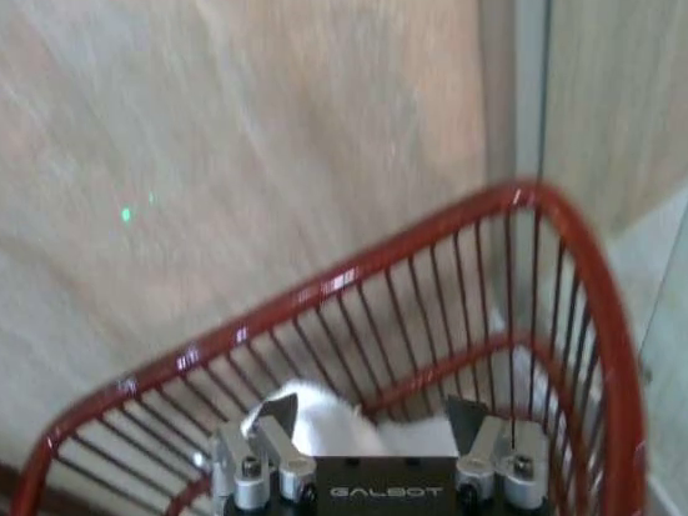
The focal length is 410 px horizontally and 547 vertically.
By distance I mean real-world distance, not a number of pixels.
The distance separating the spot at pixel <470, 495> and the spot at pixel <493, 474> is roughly 1 cm.
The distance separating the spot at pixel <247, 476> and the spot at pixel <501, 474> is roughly 8 cm.
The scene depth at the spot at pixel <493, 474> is 13 cm.
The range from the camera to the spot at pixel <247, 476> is 13 cm.
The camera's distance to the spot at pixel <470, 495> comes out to 12 cm.
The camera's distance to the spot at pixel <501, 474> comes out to 13 cm.
